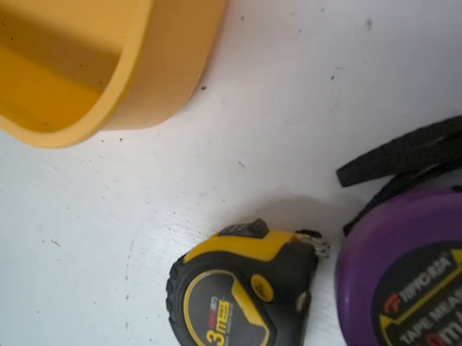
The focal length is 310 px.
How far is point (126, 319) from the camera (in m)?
0.203
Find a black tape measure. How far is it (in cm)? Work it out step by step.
Location: (238, 284)
Edges: (168, 281), (306, 315)
Apparent size = √((306 - 168)² + (315 - 281)²) = 142 px
True size ≈ 5.7 cm
Depth = focal length · true size / apparent size = 310 · 5.7 / 142 = 12.4 cm
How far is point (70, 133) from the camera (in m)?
0.113
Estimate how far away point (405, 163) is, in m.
0.118
